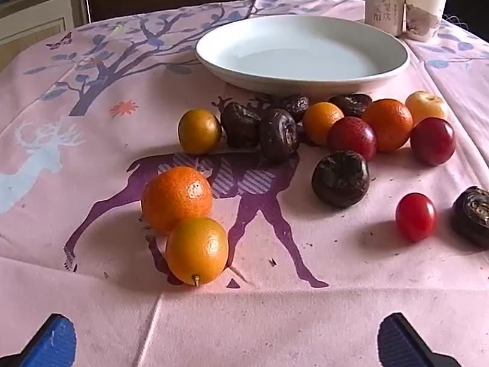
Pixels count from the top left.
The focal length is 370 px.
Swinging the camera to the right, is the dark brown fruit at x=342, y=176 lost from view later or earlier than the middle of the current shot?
Later.

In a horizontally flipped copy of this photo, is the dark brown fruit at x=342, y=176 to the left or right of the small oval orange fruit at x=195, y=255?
Left.

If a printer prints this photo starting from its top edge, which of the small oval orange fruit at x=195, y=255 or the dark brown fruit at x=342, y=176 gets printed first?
The dark brown fruit.

